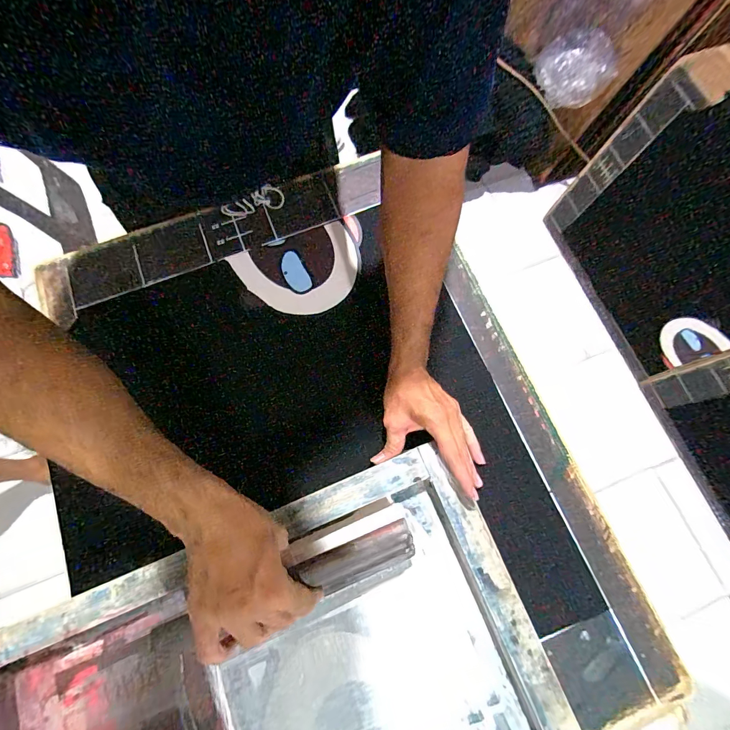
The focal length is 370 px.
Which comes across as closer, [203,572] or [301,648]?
[203,572]

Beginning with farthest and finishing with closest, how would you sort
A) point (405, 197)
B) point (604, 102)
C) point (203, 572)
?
point (604, 102) → point (405, 197) → point (203, 572)

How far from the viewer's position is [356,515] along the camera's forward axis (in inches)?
17.69

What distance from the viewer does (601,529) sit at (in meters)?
0.440

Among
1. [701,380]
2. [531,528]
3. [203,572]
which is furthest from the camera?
[701,380]

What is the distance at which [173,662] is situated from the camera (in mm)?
406

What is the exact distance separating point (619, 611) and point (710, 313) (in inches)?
43.04

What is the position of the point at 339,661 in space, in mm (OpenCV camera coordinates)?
(-28, 325, 405)

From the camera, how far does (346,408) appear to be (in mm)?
558

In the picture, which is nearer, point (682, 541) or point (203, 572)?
point (203, 572)

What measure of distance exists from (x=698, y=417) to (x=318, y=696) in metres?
1.335

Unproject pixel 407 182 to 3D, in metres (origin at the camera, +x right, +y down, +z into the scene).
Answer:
(0.042, -0.182, 0.368)

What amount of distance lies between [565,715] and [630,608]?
0.446 feet

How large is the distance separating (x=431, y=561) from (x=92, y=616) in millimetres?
366

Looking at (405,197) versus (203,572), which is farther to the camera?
(405,197)

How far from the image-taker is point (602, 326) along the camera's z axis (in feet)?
4.460

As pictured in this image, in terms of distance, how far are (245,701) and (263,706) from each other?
0.069ft

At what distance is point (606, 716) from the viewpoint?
0.393m

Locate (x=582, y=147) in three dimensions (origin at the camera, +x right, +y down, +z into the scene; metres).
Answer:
(0.819, -0.817, 1.387)

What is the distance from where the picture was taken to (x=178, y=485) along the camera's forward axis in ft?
0.966

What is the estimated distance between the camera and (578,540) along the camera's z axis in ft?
1.443

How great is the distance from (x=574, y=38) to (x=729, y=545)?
1.656 m

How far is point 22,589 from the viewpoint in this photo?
3.574 ft
